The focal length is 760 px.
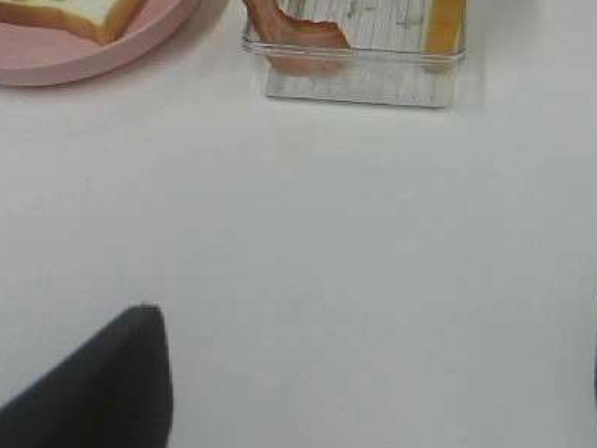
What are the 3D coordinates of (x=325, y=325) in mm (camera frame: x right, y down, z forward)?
(14, 50, 389)

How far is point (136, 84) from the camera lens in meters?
0.50

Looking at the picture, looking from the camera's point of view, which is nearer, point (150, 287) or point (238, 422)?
point (238, 422)

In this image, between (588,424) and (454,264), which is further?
(454,264)

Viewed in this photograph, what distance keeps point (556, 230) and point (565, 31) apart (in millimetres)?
165

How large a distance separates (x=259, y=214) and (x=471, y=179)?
0.12 metres

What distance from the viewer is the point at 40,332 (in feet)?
1.32

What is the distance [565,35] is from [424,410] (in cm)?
27.8

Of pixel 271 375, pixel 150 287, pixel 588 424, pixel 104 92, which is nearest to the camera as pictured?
pixel 588 424

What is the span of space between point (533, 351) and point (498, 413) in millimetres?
37

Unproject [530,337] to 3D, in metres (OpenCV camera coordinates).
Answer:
(0.114, 0.056, 0.373)

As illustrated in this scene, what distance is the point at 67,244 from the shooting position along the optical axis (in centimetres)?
43.2

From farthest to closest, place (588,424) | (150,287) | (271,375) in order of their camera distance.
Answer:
(150,287)
(271,375)
(588,424)

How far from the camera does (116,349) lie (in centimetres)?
10.4

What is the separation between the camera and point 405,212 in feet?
1.39

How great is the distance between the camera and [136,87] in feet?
1.63

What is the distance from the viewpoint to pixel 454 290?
0.39 meters

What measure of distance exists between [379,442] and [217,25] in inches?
12.04

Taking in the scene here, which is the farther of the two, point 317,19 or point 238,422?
point 317,19

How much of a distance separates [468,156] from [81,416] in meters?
0.38

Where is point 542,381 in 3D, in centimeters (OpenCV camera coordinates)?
(11.6, 7.4, 36.1)

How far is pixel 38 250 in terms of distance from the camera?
43.2 cm

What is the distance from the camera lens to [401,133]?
1.496 ft
